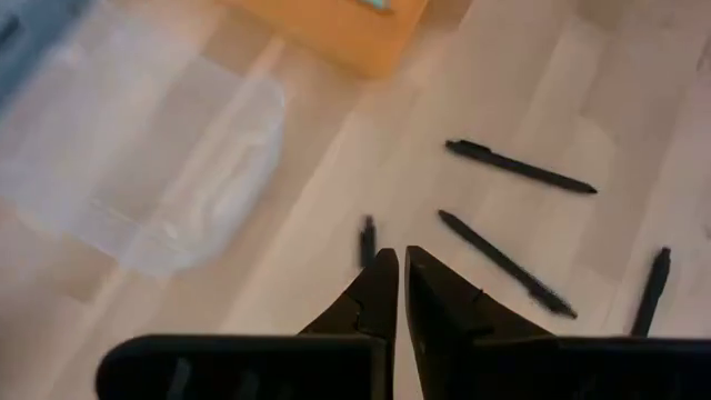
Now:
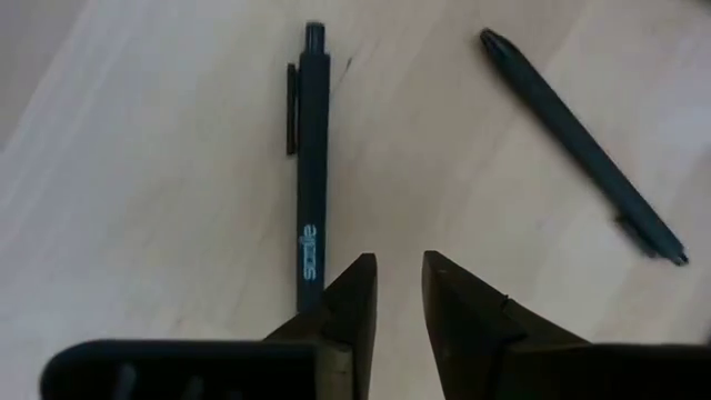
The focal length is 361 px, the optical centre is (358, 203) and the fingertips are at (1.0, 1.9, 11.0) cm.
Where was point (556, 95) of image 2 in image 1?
[474, 232]
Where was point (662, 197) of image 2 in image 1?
[556, 280]
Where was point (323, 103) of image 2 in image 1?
[373, 245]
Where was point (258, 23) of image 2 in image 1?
[347, 217]
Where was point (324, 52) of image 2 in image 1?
[373, 225]
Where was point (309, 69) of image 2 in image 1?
[367, 233]
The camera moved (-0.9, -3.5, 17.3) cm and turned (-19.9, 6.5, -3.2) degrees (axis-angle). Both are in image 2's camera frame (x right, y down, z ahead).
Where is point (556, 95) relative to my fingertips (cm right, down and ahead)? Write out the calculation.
In image 1: (474, 232)
Lens distortion: small
Corrected for the turn = (474, 232) rotated by (19.9, -6.5, 3.2) degrees = (434, 111)
Shift in x = 434 − 556 = -122 px
Pixels from centre = 434 − 358 = 76 px
Depth = (focal length × move right − pixels from centre × move ahead) / shift = (361 × (-0.9) − 76 × 17.3) / (-122) = (-324.9 − 1314.8) / (-122) = -1639.7 / (-122) = 13.4 cm
Right of the camera = (x − centre x) × depth / focal length = (556 − 358) × 13.4 / 361 = 7.3 cm
Down from the camera = (y − centre y) × depth / focal length = (95 − 203) × 13.4 / 361 = -4.0 cm
From the fingertips = (right, down, depth) − fingertips = (7.3, -4.0, 13.4) − (1.0, 1.9, 11.0) = (6.3, -5.9, 2.4) cm
Between the fingers? no
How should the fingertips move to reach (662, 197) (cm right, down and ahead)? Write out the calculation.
In image 1: (556, 280)
Lens distortion: small
Corrected for the turn = (556, 280) rotated by (19.9, -6.5, 3.2) degrees = (502, 162)
Shift in x = 502 − 662 = -160 px
Pixels from centre = 502 − 358 = 144 px
Depth = (focal length × move right − pixels from centre × move ahead) / shift = (361 × (-0.9) − 144 × 17.3) / (-160) = (-324.9 − 2491.2) / (-160) = -2816.1 / (-160) = 17.6 cm
Right of the camera ≈ 15.0 cm
Down from the camera ≈ -0.3 cm
From the fingertips = (right, down, depth) − fingertips = (15.0, -0.3, 17.6) − (1.0, 1.9, 11.0) = (14.0, -2.2, 6.6) cm
Between the fingers? no
